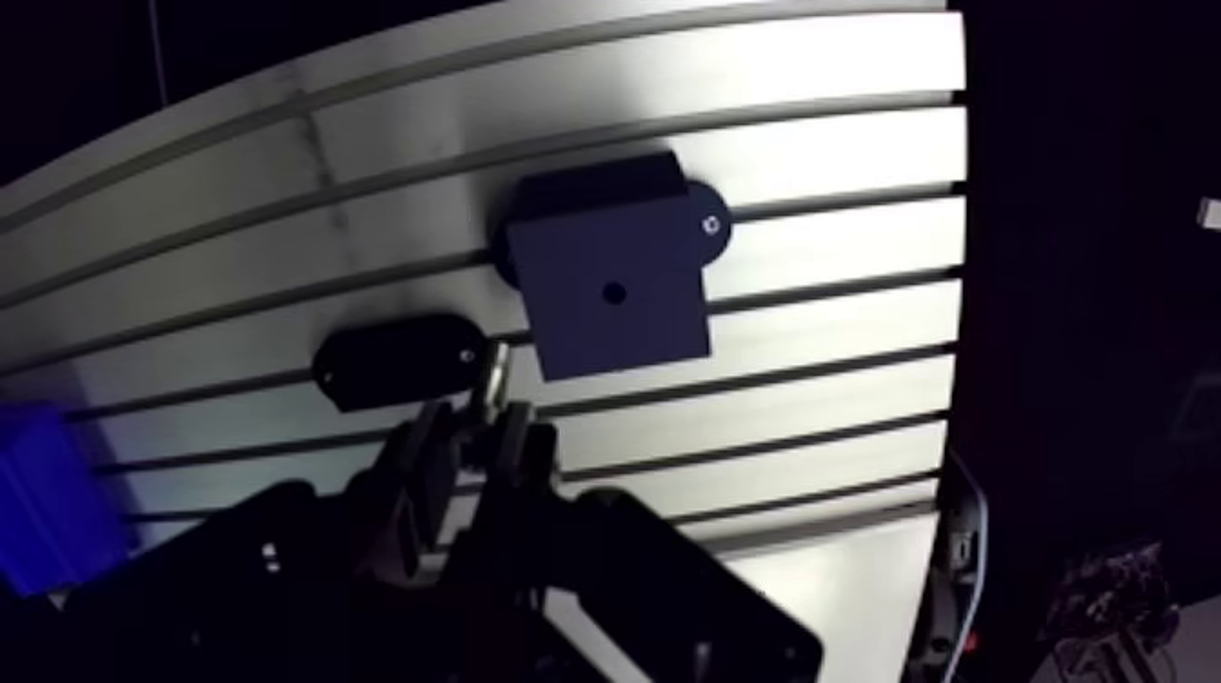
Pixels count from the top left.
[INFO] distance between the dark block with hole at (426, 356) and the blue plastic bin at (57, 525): 13 in
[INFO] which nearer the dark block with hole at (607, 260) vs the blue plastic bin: The dark block with hole
